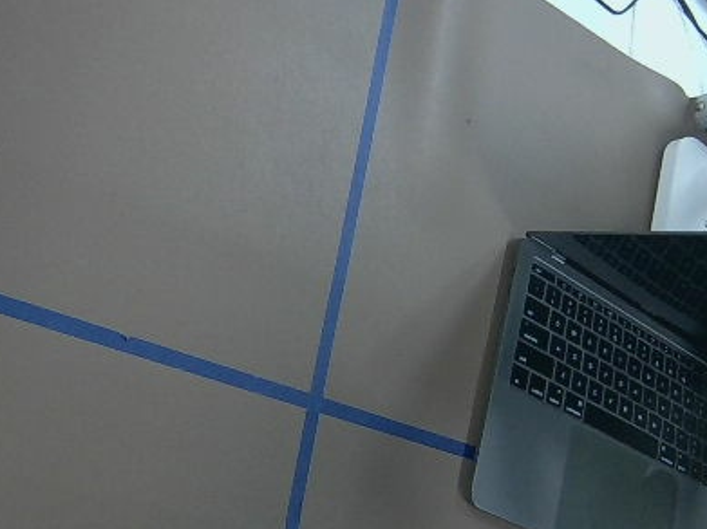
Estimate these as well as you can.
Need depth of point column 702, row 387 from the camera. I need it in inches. 30.5 inches
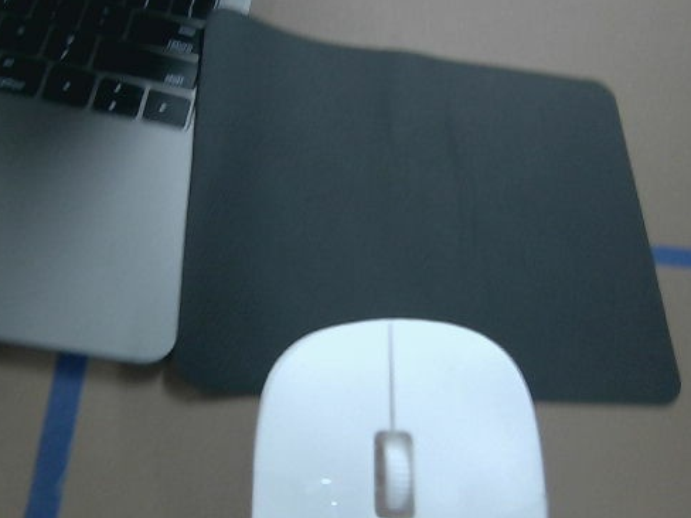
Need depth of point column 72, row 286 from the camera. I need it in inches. 9.0 inches
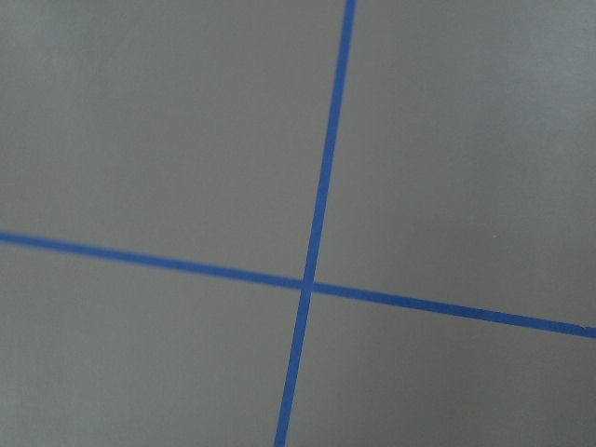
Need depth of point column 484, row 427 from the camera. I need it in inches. 15.9 inches
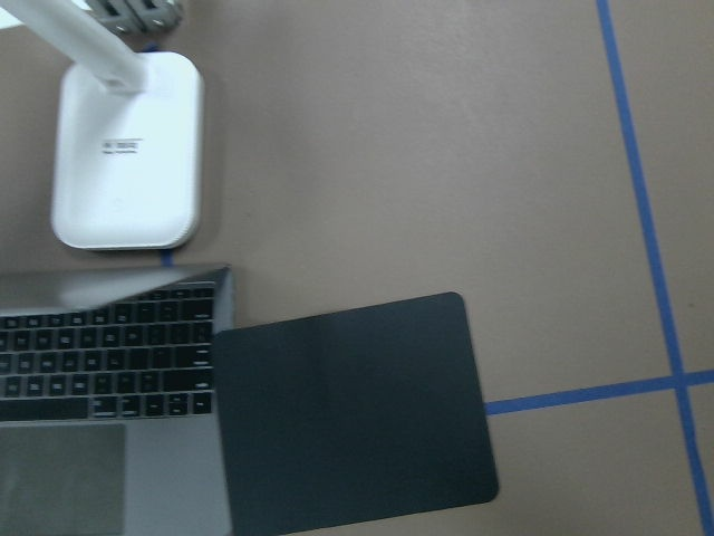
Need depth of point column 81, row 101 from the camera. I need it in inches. 17.2 inches
